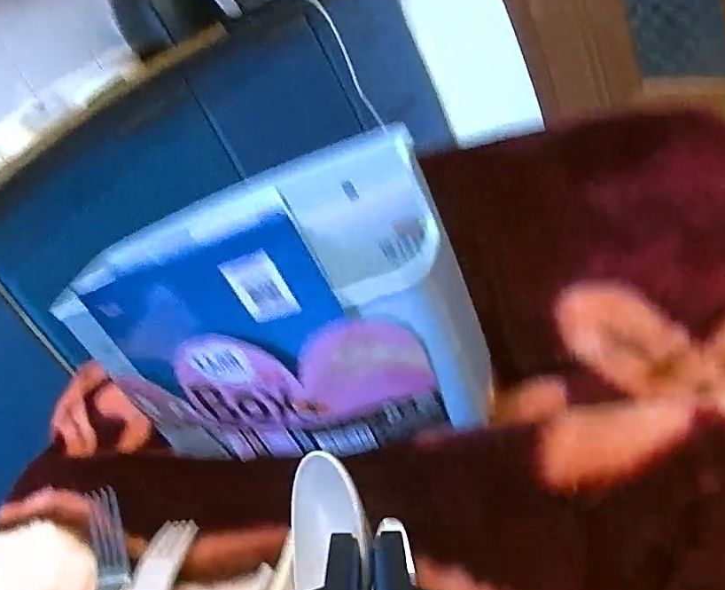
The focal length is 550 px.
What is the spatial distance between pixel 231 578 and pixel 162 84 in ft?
2.815

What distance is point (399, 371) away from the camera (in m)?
0.213

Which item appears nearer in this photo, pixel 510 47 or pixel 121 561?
pixel 121 561

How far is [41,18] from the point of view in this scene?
1.083m

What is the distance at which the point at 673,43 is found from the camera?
106.4 centimetres

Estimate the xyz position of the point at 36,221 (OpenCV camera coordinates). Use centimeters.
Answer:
(-46.8, -13.0, 68.9)

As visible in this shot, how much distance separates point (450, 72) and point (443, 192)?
1.213 m

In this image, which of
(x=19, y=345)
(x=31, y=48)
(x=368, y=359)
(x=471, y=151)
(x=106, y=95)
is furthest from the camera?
(x=31, y=48)

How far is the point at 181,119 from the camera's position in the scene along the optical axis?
88.1 cm

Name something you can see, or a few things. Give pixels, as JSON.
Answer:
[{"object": "white spoon", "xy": [321, 514]}]

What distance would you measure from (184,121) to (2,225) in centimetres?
36.5

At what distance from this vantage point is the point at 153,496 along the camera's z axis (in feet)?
0.884

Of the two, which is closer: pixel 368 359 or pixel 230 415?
pixel 368 359

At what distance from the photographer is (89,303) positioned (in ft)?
0.743

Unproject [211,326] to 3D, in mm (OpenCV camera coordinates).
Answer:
(-60, 11, 211)

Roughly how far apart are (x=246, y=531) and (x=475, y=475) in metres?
0.105

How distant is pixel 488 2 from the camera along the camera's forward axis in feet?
4.166

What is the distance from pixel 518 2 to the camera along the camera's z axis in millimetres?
1199
